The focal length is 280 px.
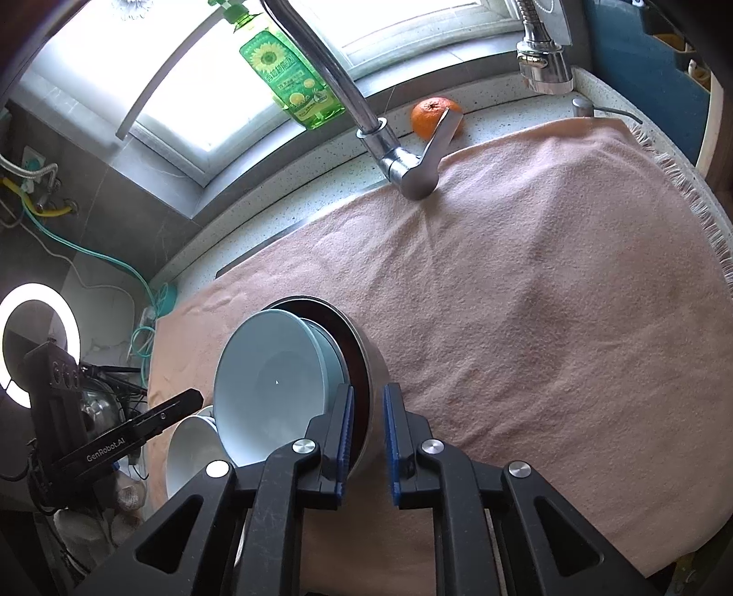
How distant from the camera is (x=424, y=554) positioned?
0.503 feet

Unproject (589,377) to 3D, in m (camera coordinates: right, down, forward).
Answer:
(0.147, 0.039, 0.144)

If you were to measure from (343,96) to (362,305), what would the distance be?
19.9cm

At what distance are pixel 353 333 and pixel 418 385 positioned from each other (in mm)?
82

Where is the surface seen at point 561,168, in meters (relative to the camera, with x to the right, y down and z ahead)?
(0.176, -0.137, 0.189)

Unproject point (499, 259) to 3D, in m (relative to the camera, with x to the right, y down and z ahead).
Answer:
(0.101, -0.046, 0.201)

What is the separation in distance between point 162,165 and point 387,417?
2.192 feet

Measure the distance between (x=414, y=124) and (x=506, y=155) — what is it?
0.489 ft

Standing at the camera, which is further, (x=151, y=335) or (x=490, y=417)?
(x=151, y=335)

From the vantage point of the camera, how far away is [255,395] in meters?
0.16

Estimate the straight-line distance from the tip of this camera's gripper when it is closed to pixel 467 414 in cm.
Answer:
9.0

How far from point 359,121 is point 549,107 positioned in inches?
11.38

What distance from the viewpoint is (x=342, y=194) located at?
386mm

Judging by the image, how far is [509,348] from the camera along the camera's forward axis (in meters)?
0.18

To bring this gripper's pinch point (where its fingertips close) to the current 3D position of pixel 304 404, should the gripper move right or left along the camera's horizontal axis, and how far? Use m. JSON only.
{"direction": "left", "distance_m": 0.038}

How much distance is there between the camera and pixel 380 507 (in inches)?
7.18

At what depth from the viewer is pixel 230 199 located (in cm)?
46.7

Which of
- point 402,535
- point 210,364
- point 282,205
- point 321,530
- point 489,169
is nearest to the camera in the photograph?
point 402,535

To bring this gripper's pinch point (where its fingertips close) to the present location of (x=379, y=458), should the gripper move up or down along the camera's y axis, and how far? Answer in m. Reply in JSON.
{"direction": "down", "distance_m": 0.069}

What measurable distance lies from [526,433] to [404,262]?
0.17 m

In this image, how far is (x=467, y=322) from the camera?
0.20 meters

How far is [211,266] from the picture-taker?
0.53 meters

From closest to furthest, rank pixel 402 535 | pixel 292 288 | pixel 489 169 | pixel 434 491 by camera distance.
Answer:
pixel 434 491 → pixel 402 535 → pixel 489 169 → pixel 292 288

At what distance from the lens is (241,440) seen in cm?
14.9

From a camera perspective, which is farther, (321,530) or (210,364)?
(210,364)

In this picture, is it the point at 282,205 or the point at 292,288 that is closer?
the point at 292,288

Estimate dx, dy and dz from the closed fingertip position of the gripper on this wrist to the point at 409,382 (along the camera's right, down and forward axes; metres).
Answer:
(0.029, 0.012, 0.081)
